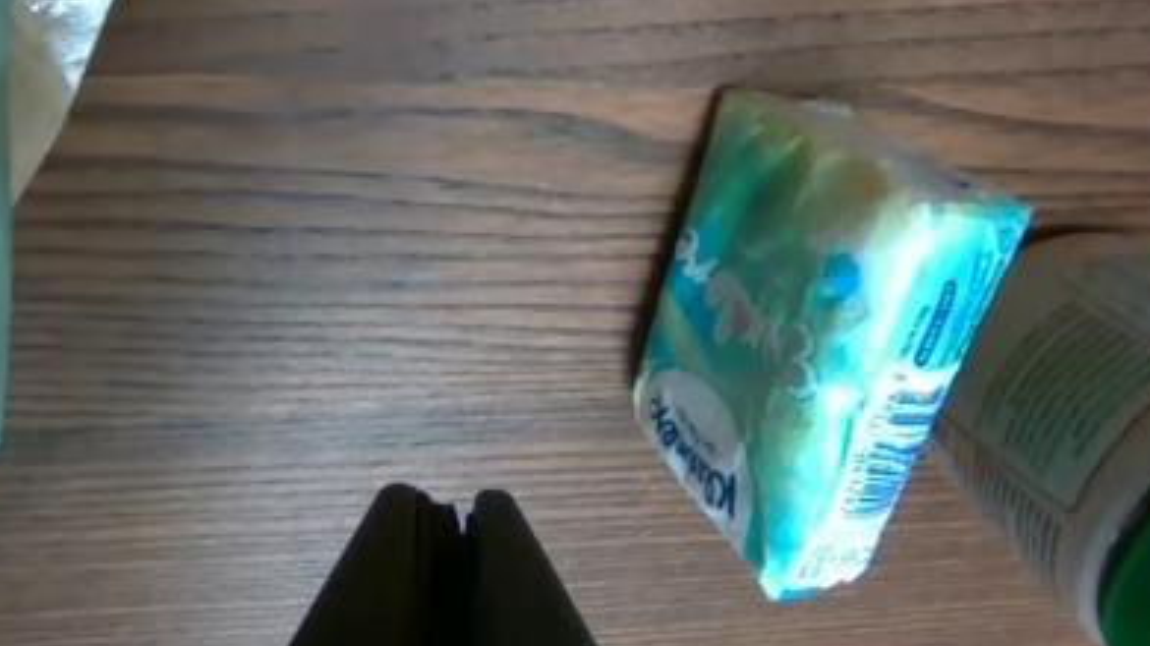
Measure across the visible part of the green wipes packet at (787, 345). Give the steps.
True size ≈ 5.1 cm
Edges: (665, 288), (935, 415)
Size in pixels = √((935 − 665)² + (415 − 288)²) = 298 px
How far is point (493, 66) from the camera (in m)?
0.170
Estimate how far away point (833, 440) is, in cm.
15.1
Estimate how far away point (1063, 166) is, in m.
0.199
